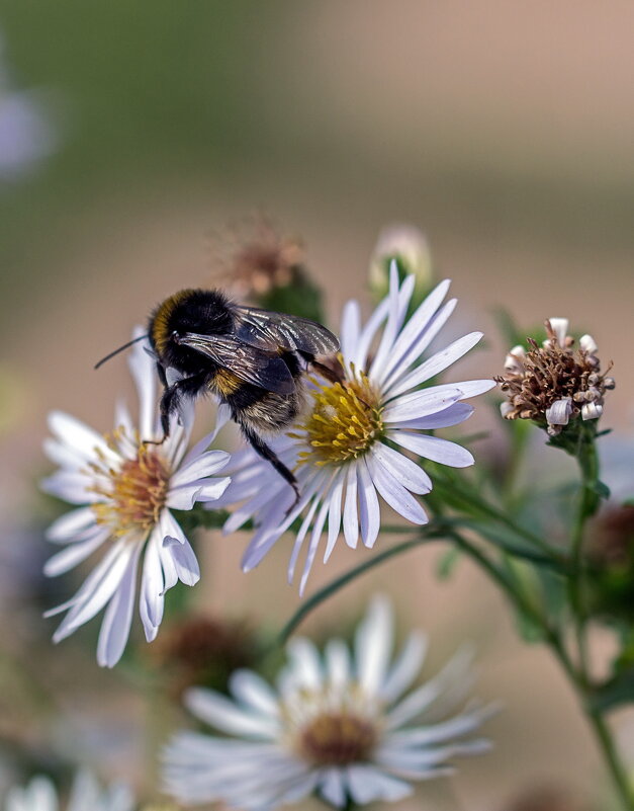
more distant: the flower disc florets @ (554,380) or the point at (254,694) ... point at (254,694)
the daisy-like flower @ (125,510) / the point at (355,453) distance (mm) ... 22
the white petal @ (118,618) observed depth (mm) ... 141
the flower disc florets @ (554,380) → the white petal @ (118,618) length (mm) ... 43
measured depth of the point at (520,359) (mm) ... 134
lens-to-daisy-like flower @ (125,510) distance (mm) ... 148
distance between the bumblebee @ (238,362) and the point at (254,694) (mm) ... 45
